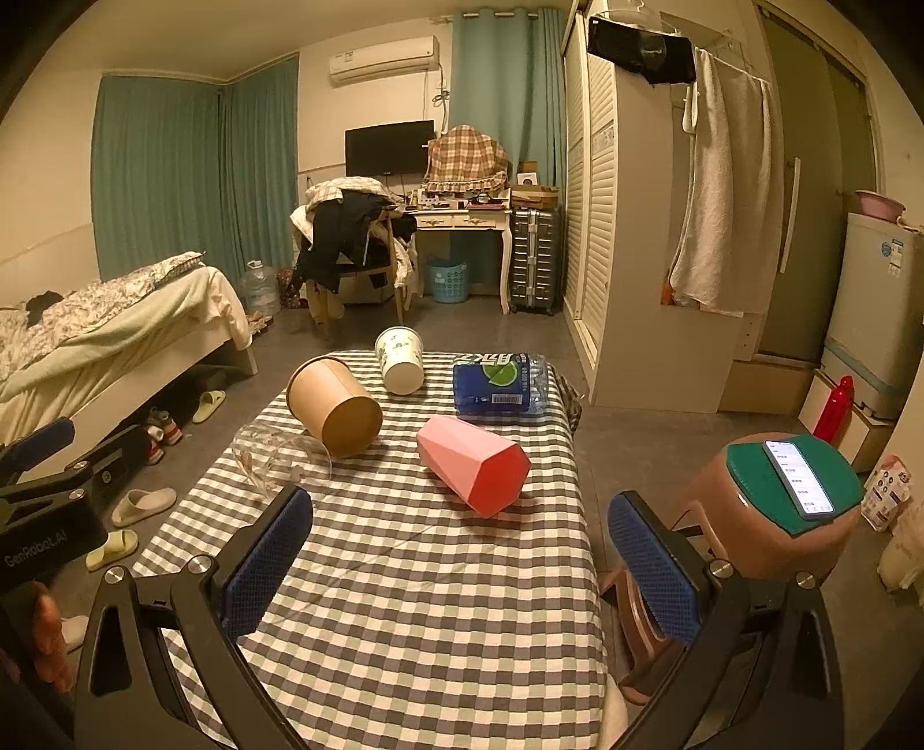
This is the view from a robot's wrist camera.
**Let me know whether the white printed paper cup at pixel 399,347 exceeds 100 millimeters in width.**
No

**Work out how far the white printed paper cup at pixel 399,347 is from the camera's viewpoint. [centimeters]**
I'd estimate 47 centimeters.

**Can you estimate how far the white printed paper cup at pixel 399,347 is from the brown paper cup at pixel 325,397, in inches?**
It's about 6 inches.

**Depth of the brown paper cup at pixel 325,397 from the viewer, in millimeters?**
Depth: 337 millimeters.

